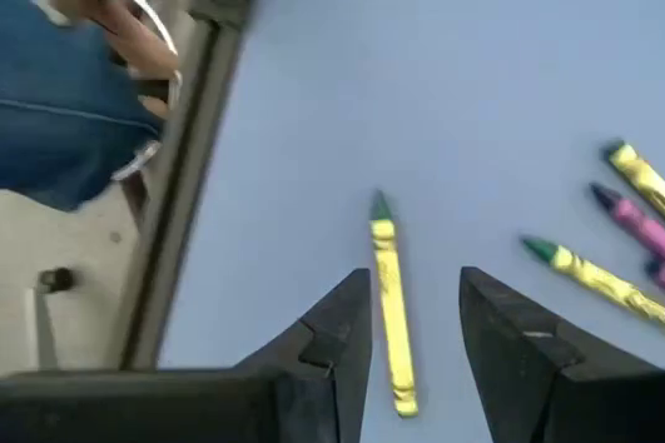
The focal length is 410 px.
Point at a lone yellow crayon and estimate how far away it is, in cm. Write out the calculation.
Pixel: (391, 318)
Edge pixels: (378, 193), (408, 417)
Size in pixels = sqrt((408 - 378)^2 + (417 - 193)^2) = 226 px
Real size ≈ 9.1 cm
Distance = focal length * real size / size in pixels = 410 * 9.1 / 226 = 16.5 cm
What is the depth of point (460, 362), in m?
0.166
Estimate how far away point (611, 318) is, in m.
0.165
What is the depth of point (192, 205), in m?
0.168
